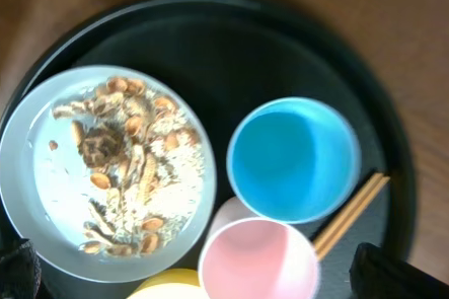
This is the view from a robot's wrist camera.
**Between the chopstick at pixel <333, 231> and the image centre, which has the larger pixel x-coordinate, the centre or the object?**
the object

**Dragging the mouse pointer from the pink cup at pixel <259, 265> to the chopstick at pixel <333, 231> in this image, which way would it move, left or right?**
right

